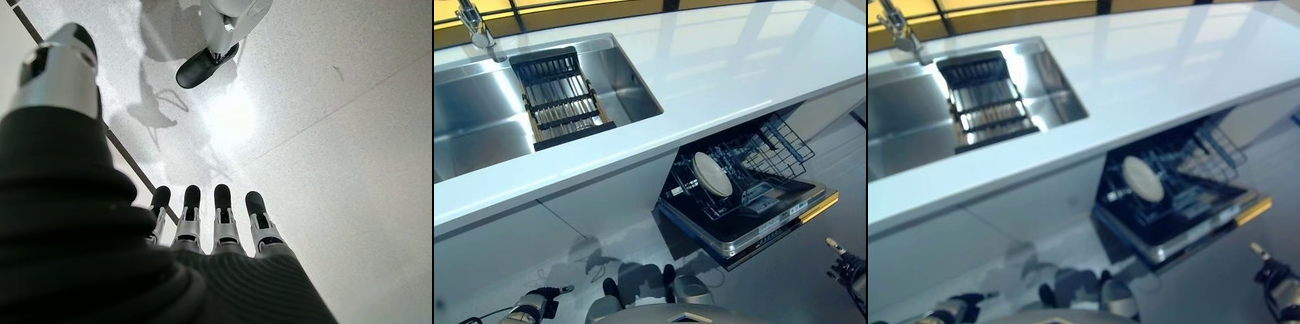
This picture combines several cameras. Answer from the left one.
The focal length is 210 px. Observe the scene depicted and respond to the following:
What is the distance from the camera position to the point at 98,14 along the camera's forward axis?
498mm

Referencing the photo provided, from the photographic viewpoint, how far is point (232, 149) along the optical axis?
0.58 metres

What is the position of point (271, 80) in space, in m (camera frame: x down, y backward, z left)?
(-0.175, -0.545, -0.175)

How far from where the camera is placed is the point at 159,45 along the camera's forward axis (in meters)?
0.52

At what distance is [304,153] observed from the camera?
0.60 m

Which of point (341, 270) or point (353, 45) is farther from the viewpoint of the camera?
point (341, 270)

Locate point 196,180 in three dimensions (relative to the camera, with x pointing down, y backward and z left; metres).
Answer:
(0.088, -0.598, 0.018)

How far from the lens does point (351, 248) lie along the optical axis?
679 mm

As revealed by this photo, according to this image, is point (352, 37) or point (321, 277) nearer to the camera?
point (352, 37)

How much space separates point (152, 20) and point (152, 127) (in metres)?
0.25

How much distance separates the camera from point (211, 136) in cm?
57.2

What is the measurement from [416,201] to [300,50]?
58.2 centimetres

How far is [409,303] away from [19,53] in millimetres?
1298

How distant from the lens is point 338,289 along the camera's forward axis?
0.69 metres

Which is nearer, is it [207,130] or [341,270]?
[207,130]

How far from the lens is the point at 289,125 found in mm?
577

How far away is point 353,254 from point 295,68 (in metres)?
0.60

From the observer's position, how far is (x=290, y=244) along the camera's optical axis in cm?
66.6

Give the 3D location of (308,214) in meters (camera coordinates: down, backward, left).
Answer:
(0.197, -0.648, -0.318)

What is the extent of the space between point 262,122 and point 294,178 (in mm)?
191

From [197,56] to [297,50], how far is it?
24.9 cm
